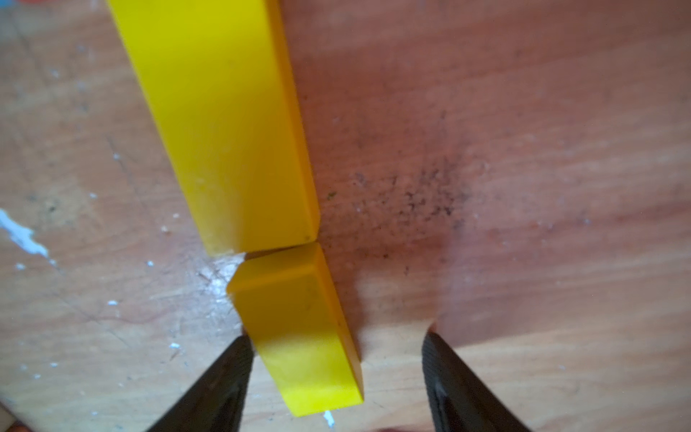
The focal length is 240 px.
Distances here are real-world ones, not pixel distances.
distance from point (388, 348) to point (298, 331) is roughly 4 centimetres
Point (365, 356) lies at roughly 10 centimetres from the camera.
The depth at point (388, 348) is 10 centimetres.
The z-distance from the camera to point (231, 133) is 6 centimetres.
